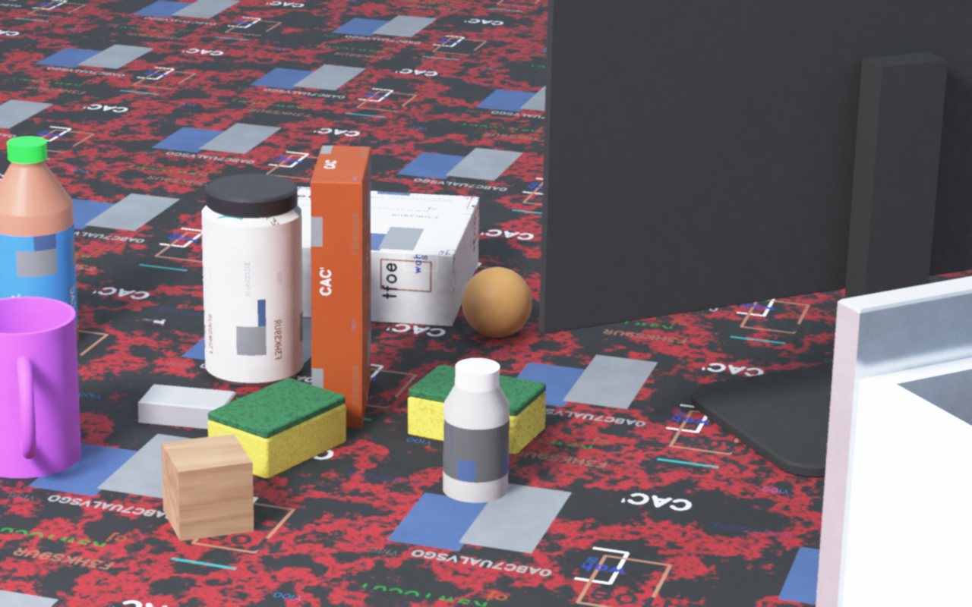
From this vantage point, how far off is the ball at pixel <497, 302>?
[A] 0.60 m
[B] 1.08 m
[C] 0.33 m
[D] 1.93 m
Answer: D
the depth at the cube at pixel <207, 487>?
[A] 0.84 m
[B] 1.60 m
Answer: B
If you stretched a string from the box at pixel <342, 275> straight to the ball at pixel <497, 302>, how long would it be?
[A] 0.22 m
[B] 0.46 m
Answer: A
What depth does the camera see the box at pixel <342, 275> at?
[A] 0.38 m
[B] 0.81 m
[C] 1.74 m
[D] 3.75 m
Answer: C
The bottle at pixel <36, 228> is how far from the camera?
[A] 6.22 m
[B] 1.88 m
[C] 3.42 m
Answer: B
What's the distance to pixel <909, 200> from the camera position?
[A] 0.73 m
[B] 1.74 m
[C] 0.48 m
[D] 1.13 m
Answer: B
